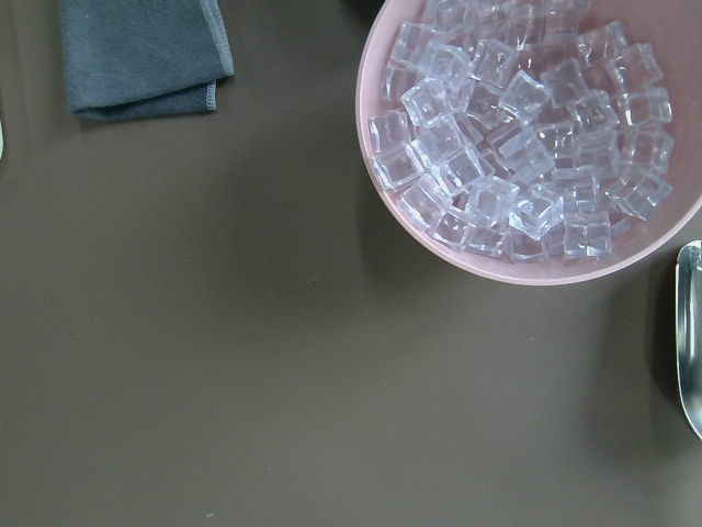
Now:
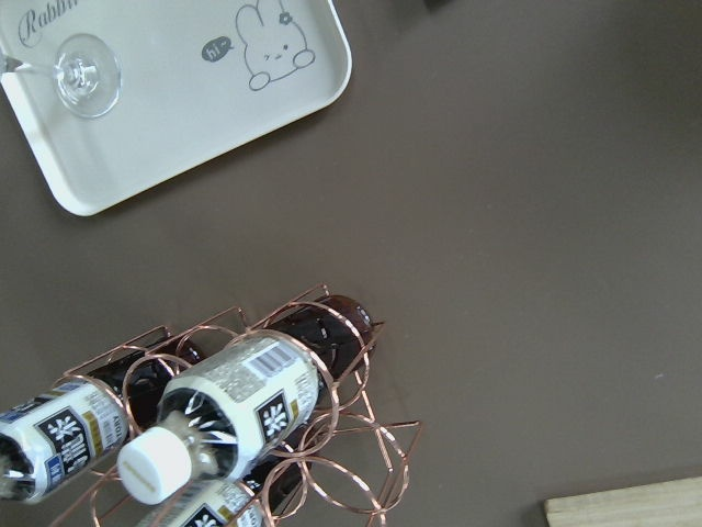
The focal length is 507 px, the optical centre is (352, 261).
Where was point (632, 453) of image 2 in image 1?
out of view
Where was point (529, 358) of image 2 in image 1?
[146, 452]
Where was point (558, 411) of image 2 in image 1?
[164, 510]
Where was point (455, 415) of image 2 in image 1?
[71, 497]
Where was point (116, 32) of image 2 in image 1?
out of view
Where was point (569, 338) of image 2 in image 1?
[184, 440]
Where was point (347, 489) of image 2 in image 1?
out of view
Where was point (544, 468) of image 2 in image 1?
out of view
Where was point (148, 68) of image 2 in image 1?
out of view
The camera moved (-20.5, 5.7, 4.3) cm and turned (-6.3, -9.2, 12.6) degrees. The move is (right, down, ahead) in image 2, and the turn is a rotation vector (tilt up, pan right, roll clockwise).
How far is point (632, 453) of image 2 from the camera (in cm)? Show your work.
In image 1: out of view, so can't triangulate
Depth by eye ≈ 39.6 cm
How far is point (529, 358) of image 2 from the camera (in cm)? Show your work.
In image 1: (146, 452)
Lens distortion: small
Without the rotation = (146, 452) rotated by (6.3, 9.2, -12.6) degrees = (277, 412)
Disparity in x = 277 − 529 = -252 px
Pixels from centre = 277 − 352 = -75 px
Depth = (focal length × move right − pixels from centre × move ahead) / disparity = (507 × (-20.5) − (-75) × 4.3) / (-252) = (-10393.5 − (-322.5)) / (-252) = -10071 / (-252) = 40.0 cm
